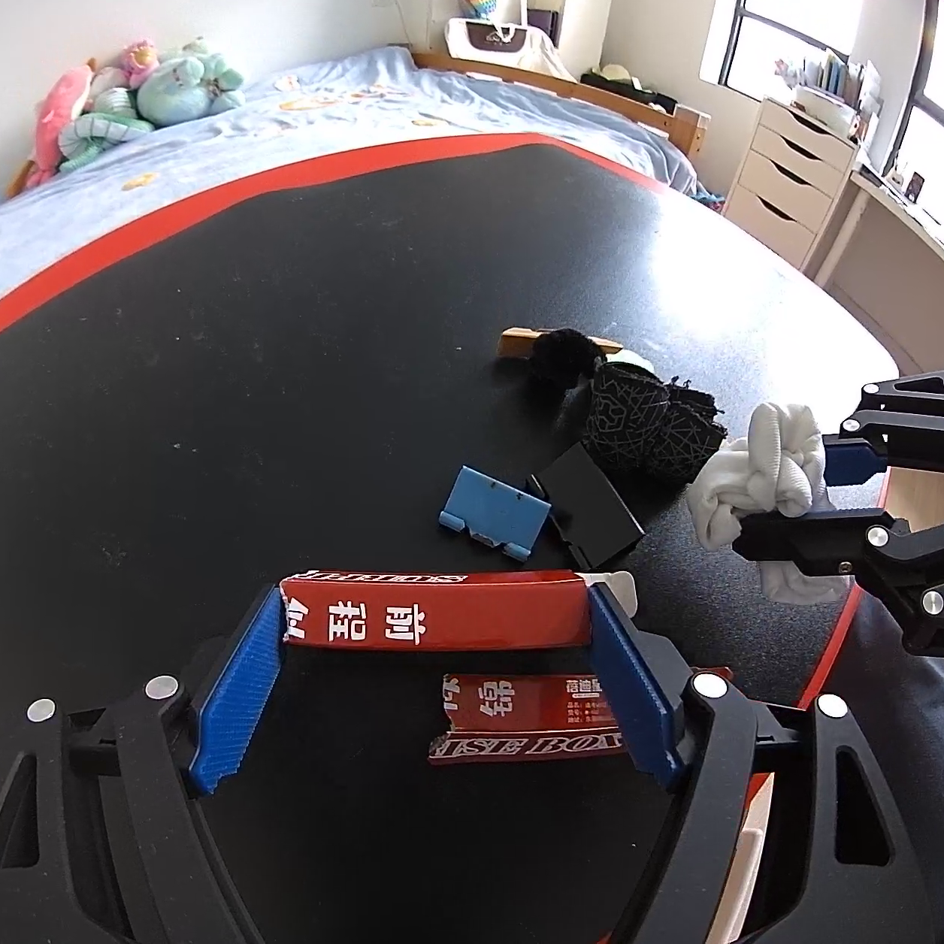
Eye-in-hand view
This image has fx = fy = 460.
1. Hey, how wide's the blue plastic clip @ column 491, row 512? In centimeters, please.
2.1
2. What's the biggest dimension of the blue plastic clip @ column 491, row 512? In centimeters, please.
3.2
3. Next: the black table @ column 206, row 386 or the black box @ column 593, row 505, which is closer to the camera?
black box
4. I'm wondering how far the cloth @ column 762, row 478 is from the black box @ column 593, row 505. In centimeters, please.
5.8
